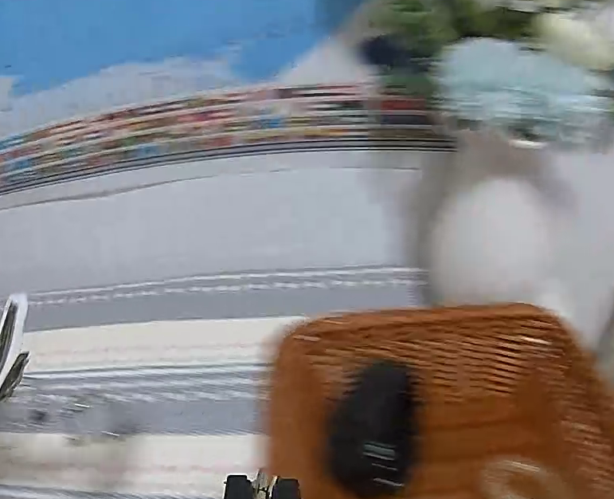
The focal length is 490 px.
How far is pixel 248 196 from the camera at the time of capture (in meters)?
0.440

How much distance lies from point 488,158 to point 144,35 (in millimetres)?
286

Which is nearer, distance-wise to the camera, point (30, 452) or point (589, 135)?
point (589, 135)

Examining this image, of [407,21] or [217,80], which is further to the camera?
[217,80]

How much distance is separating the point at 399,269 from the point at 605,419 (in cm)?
25.0

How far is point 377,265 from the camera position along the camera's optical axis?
0.460m

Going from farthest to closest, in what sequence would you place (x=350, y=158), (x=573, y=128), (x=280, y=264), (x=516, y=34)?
(x=280, y=264) > (x=350, y=158) > (x=516, y=34) > (x=573, y=128)

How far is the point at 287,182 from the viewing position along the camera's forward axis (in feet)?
1.420

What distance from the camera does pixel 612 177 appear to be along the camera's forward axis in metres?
0.400

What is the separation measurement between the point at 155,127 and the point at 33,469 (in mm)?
298

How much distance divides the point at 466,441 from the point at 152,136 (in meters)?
0.350

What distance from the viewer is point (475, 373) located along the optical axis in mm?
300

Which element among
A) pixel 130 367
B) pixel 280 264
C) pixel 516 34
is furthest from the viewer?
pixel 280 264

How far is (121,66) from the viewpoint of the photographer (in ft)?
1.268

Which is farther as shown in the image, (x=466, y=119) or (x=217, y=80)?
(x=217, y=80)

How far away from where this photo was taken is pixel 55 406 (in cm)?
33.3

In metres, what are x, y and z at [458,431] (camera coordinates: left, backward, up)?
(-0.094, -0.274, -0.106)

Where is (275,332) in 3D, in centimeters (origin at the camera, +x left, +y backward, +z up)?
(2.6, -39.2, -6.7)

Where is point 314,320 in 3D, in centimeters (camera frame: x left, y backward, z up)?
(-0.4, -29.5, -4.3)

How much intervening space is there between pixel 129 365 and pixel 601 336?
48.9 centimetres

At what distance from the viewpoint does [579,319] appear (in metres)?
0.470

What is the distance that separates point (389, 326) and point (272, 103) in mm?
215

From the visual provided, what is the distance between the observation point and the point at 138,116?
16.04 inches
